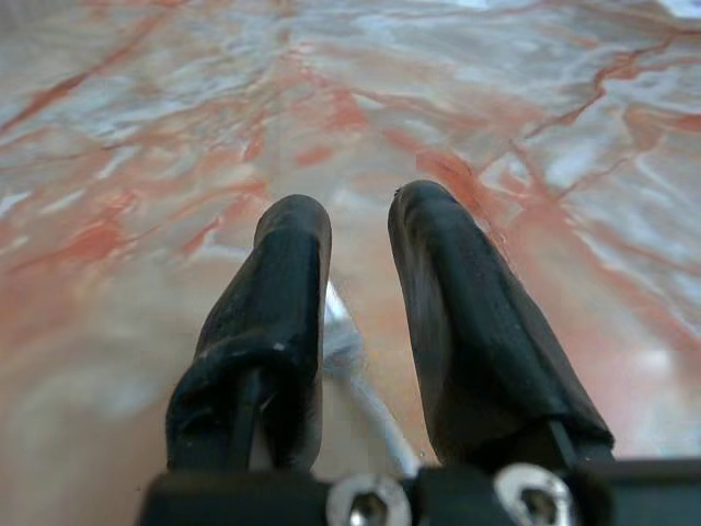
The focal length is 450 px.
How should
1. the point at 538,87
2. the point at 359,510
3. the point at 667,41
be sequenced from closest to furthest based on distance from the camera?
the point at 359,510
the point at 538,87
the point at 667,41

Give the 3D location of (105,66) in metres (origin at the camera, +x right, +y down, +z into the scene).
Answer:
(-0.208, -0.164, 0.379)

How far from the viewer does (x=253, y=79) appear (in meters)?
0.358

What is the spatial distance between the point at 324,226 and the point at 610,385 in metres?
0.130

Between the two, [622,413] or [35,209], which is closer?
[622,413]

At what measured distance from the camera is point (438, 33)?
1.474 feet

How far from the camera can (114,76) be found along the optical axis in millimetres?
363

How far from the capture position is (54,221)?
0.226 m

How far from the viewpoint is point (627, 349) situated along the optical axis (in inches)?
6.70

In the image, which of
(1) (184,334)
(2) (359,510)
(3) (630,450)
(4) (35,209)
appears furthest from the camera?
(4) (35,209)

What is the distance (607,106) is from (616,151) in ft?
0.229

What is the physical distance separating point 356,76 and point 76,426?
12.45 inches

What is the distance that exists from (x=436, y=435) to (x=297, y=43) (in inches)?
16.45

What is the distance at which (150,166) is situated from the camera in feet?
0.865

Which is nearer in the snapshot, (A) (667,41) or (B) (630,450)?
(B) (630,450)

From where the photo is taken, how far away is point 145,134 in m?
0.292

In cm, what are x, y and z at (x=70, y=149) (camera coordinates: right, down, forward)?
(-17.4, -6.7, 27.7)

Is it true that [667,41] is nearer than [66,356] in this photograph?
No

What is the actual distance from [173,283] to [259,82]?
8.60 inches

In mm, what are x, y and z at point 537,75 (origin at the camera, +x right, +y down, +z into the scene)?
(161, -153, 369)

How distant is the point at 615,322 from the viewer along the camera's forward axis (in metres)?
0.179

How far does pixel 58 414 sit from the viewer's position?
0.493 ft

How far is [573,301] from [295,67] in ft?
0.982
